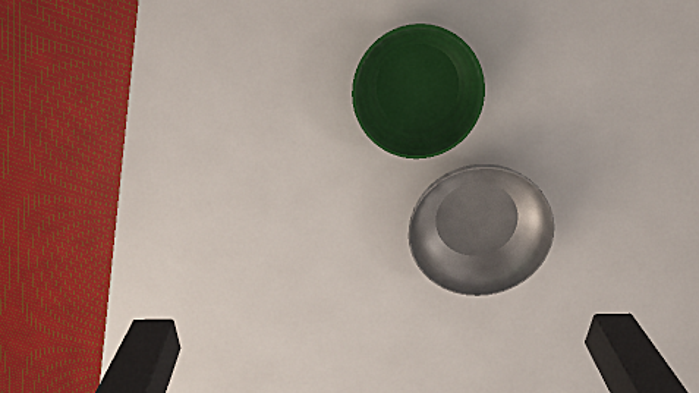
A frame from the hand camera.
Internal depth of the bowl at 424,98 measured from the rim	2.5 centimetres
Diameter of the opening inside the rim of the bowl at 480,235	10.2 centimetres
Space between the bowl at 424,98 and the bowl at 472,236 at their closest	1.6 centimetres
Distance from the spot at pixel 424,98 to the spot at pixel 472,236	11.5 centimetres
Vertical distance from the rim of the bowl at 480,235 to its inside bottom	2.6 centimetres
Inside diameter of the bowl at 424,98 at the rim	8.2 centimetres
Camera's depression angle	67°
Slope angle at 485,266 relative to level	33°
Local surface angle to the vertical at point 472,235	90°
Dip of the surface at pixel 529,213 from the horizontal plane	34°
